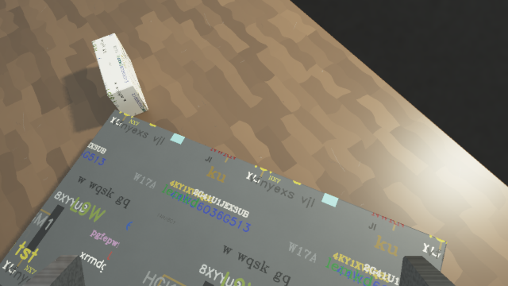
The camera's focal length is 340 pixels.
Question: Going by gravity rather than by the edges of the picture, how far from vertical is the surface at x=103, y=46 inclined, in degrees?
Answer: 90°

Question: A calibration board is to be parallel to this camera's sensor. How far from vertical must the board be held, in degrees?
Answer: 62°

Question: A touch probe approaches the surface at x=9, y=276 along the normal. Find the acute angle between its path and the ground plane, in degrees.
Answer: 90°

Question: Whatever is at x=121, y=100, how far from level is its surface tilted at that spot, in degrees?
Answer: 90°

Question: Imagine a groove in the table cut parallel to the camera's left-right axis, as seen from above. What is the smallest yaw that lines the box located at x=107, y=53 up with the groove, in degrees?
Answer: 66°

